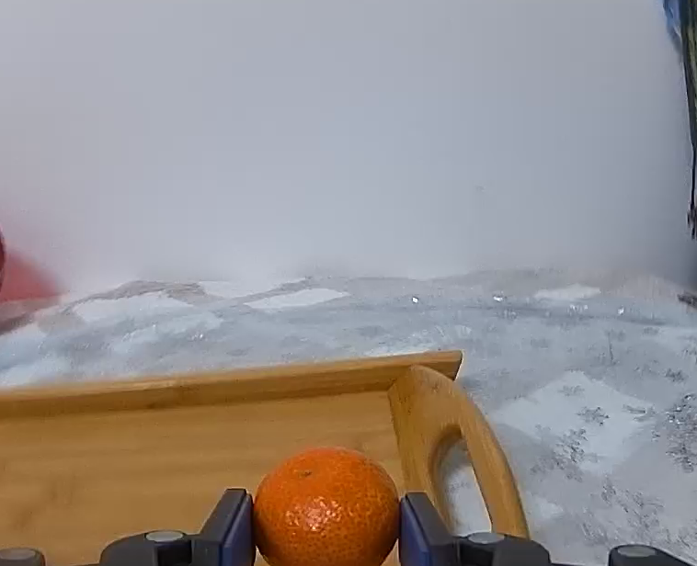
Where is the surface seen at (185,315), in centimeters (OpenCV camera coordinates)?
(-13.9, 2.7, 57.3)

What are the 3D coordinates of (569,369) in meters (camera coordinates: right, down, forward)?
(0.142, 0.054, 0.421)

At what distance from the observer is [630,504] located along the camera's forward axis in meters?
0.28

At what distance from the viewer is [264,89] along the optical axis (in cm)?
65.7

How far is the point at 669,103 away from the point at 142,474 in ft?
2.04

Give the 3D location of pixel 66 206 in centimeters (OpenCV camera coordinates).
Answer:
(-30.3, -8.7, 69.4)

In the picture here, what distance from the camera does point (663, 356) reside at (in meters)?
0.43

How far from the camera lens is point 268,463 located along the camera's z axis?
0.33 metres

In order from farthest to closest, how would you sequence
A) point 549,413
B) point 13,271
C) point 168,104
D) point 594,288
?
point 13,271, point 168,104, point 594,288, point 549,413

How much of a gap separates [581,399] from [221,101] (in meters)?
0.46

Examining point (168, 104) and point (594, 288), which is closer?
point (594, 288)

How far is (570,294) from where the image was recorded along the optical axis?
1.859 feet

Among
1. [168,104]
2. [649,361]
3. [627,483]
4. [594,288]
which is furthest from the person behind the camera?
[168,104]

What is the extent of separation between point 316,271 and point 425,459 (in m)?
0.43

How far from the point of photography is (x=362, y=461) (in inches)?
5.59

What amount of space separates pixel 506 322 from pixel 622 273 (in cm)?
21.3

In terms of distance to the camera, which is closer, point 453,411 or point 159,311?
point 453,411

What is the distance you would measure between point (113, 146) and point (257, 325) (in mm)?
287

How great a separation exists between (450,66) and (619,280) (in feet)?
0.87

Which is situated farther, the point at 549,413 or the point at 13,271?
the point at 13,271

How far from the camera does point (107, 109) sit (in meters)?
0.66

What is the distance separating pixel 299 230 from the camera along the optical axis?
0.70 metres

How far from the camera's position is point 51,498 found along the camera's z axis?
30.4cm
